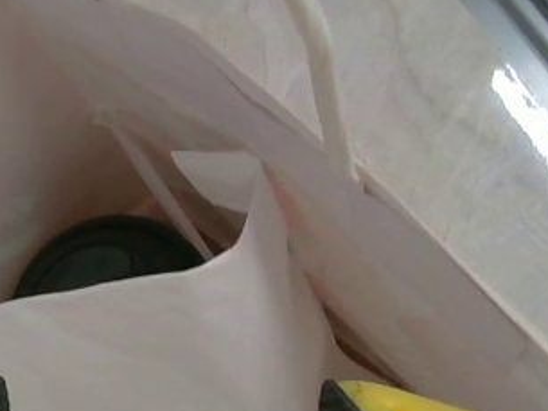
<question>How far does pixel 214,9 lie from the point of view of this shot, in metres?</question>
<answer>0.452</answer>
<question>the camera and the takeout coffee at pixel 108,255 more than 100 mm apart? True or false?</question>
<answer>true</answer>
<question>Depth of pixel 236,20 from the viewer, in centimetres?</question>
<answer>44.6</answer>
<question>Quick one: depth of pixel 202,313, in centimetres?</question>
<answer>15.8</answer>
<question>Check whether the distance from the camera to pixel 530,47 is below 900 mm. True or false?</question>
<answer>true</answer>
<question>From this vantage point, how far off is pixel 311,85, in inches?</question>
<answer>16.4</answer>
